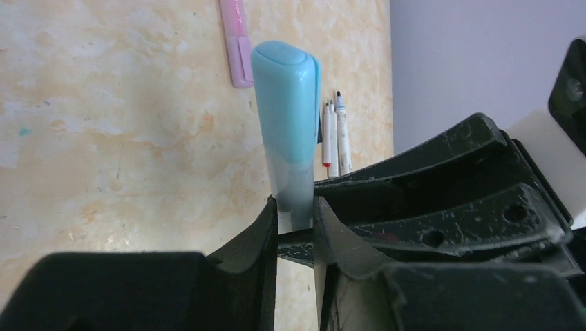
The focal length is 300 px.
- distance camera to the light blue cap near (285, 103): 98 mm.
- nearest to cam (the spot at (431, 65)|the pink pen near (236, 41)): The pink pen near (236, 41).
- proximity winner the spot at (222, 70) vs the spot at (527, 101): The spot at (222, 70).
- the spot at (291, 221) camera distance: 145 mm.
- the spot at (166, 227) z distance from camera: 235 mm.
